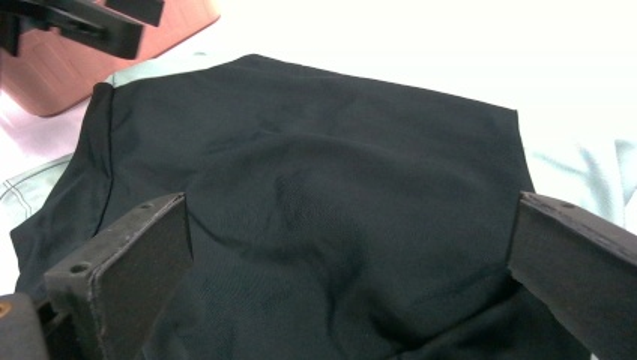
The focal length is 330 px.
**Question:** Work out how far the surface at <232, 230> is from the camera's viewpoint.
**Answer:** 16.7 centimetres.

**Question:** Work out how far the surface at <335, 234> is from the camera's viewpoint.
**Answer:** 14.2 centimetres.

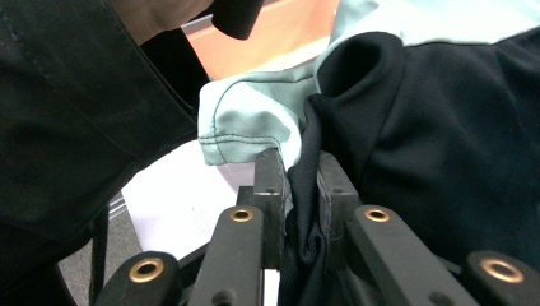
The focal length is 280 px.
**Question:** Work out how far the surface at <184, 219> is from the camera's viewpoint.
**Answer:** 23.1 centimetres.

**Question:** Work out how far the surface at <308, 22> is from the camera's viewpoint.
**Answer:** 40.0 centimetres.

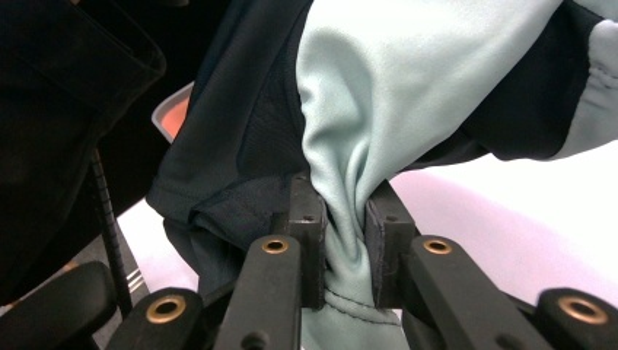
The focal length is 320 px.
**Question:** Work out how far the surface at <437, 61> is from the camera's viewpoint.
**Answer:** 8.1 centimetres.

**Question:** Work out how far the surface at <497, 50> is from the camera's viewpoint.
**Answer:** 7.9 centimetres.

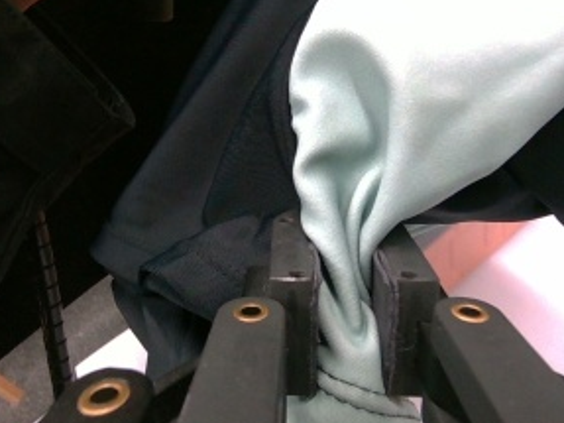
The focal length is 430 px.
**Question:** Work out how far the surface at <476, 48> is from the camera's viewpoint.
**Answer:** 8.1 centimetres.

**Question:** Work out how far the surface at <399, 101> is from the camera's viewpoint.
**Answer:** 8.2 centimetres.

